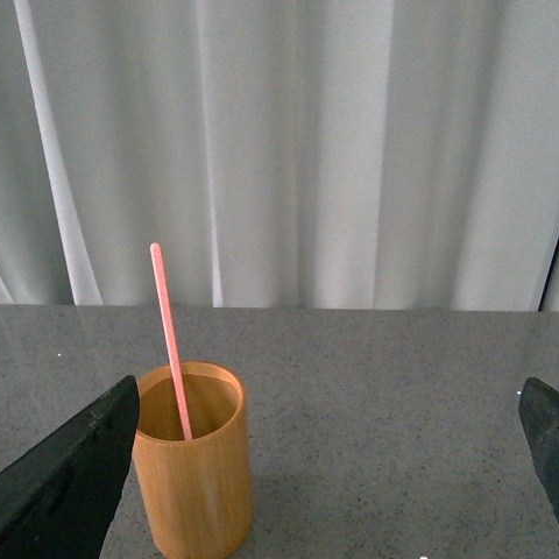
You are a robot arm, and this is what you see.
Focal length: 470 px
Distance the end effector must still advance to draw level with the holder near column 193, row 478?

Something like 11.5 centimetres.

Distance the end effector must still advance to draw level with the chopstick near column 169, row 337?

Something like 19.6 centimetres.

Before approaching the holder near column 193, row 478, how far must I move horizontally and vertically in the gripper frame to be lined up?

Shift 6.4 centimetres left and 18.1 centimetres down.

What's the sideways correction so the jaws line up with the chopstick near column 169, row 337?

Something like 9.0 centimetres left.

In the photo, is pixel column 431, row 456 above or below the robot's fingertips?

In the photo, pixel column 431, row 456 is below the robot's fingertips.

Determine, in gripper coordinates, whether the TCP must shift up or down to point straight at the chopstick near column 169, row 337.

It's down in the gripper's frame.

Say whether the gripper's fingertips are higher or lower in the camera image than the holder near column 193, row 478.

The gripper's fingertips are higher in the camera image.

